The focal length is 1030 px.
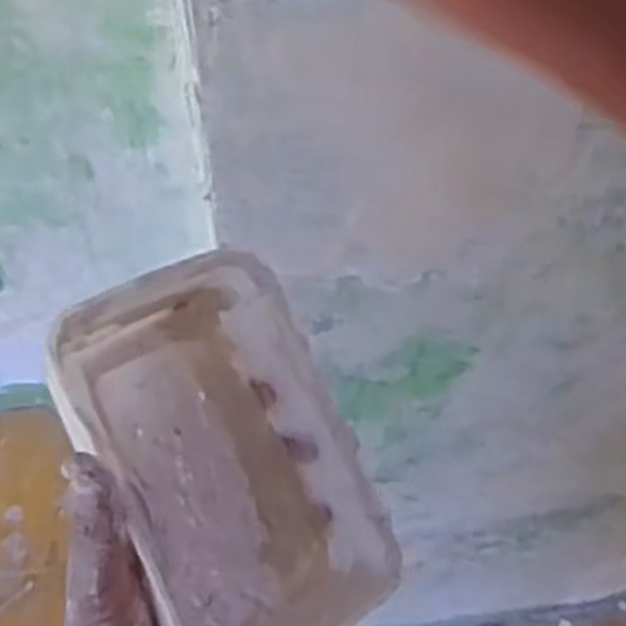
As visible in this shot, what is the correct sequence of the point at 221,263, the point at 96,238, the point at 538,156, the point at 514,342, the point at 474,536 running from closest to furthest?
the point at 221,263 < the point at 538,156 < the point at 514,342 < the point at 474,536 < the point at 96,238

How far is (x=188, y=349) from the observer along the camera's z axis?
47.9cm

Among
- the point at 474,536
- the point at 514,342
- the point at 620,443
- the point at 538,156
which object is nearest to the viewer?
the point at 538,156

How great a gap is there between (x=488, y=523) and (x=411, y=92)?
778mm

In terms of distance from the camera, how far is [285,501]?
0.488 meters

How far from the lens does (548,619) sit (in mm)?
1667

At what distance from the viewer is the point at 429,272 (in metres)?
0.728

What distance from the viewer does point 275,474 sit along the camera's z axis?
1.600 feet

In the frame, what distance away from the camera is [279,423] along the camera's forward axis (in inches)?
19.32

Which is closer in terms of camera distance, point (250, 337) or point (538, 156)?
point (250, 337)

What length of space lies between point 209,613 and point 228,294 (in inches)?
5.71

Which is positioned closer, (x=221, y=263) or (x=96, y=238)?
(x=221, y=263)

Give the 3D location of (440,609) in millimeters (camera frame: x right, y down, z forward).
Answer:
(197, 458, 1642)

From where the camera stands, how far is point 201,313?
488 millimetres

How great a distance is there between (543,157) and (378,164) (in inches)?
4.31

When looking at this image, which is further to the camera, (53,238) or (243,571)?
(53,238)

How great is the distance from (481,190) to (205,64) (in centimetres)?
22.9

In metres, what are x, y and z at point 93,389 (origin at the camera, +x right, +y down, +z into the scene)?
(-0.096, 0.034, 0.450)

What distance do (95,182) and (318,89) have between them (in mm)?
845

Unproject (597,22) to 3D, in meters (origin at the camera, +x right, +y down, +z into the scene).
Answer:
(0.078, -0.079, 0.284)

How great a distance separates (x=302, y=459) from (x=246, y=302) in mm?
79

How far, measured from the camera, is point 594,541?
53.00 inches

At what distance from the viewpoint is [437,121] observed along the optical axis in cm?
60.3
